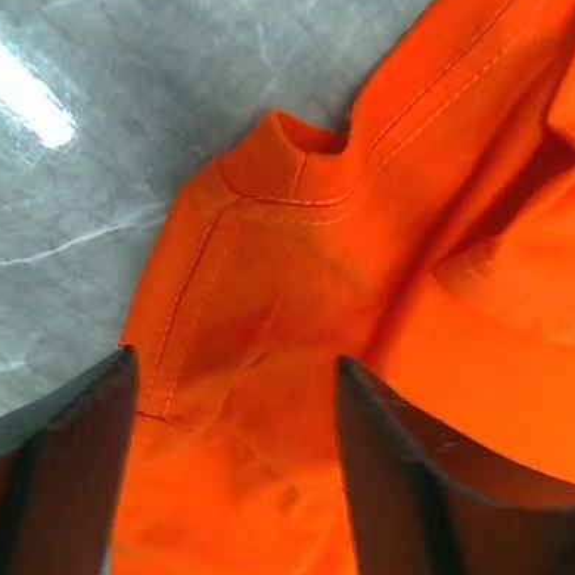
Query: Figure out whether the orange cloth located at (x=510, y=238) lies left or right of the hand.
Result: Right
Query: Tell me whether the jaws would still fall short of the orange cloth located at (x=510, y=238) once pushed 8 centimeters along their axis. Answer yes or no.
Result: No
